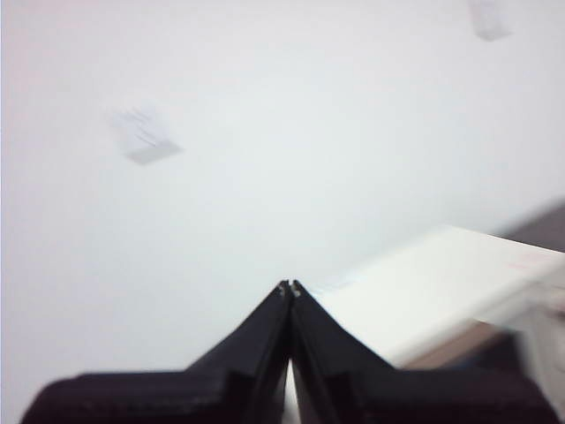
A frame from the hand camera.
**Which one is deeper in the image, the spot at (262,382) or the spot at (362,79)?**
The spot at (362,79).

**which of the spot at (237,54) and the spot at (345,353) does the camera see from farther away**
Looks like the spot at (237,54).

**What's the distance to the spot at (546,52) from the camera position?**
Somewhere near 966 mm.

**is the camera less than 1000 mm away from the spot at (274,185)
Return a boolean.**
True

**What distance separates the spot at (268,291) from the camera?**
803 mm or so.

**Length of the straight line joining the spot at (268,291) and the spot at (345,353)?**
~732 mm

